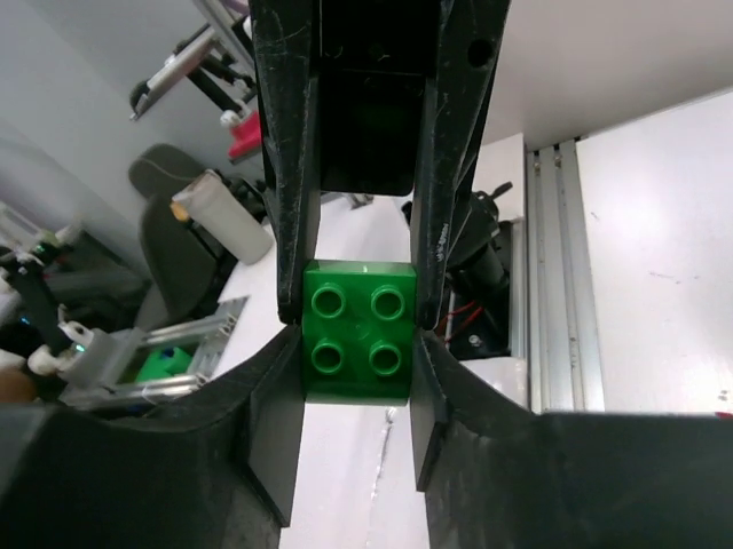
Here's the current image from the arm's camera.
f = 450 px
**Question:** Estimate the camera's range to the spot at pixel (397, 366). Give it in cm. Number only.
**Answer:** 12.6

**Question:** What is the Euclidean distance between the spot at pixel (518, 293) and the spot at pixel (594, 54)? Give it in cm. Number only.
**Answer:** 35.4

**Question:** How far off is the spot at pixel (594, 54) from whoever took this picture? Give it in cm. Number only.
**Answer:** 59.3

**Question:** Please report the distance between the lens and the spot at pixel (685, 259). Give it in cm. Number only.
**Answer:** 42.7

